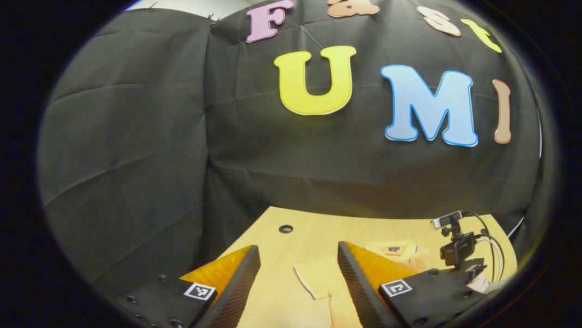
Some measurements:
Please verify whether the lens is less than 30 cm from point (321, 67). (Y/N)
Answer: N
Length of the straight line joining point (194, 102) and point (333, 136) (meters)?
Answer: 0.776 m
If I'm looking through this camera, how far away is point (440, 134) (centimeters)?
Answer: 49.8 cm
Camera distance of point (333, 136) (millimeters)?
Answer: 682 mm
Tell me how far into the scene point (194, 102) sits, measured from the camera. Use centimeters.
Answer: 82.6 cm
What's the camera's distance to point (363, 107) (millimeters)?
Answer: 615 mm
